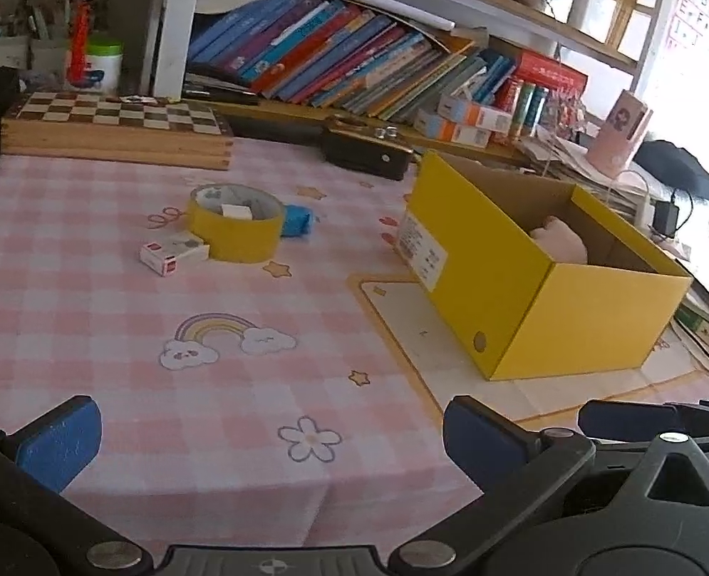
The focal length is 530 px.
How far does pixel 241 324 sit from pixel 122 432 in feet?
0.459

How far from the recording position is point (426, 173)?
52.9 centimetres

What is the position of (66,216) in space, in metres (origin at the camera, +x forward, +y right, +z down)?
(0.442, -0.266, -0.067)

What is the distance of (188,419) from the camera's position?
0.303 meters

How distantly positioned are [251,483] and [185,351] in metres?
0.114

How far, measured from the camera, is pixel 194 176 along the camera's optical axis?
59.3 cm

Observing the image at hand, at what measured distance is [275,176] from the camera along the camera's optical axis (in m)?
0.663

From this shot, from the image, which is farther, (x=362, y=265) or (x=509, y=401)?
(x=362, y=265)

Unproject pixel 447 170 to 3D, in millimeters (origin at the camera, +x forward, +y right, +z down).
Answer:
(496, 91, -110)

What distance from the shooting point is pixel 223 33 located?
29.20 inches

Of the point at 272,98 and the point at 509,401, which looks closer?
the point at 509,401

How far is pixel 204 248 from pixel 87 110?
0.291 m

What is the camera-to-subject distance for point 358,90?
878 millimetres

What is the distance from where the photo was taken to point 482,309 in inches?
17.33

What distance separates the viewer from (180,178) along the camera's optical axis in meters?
0.578

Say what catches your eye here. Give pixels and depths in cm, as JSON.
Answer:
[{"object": "pink plush", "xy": [561, 239], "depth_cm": 56.8}, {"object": "chessboard box", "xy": [115, 132], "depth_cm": 55.1}, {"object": "yellow tape roll", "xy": [233, 222], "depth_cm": 44.5}, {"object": "yellow cardboard box", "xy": [546, 292], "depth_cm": 38.4}, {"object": "pink checked table", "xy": [162, 342], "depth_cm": 35.1}]

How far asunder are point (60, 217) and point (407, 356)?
0.336 meters

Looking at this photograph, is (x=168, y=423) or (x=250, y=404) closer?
(x=168, y=423)
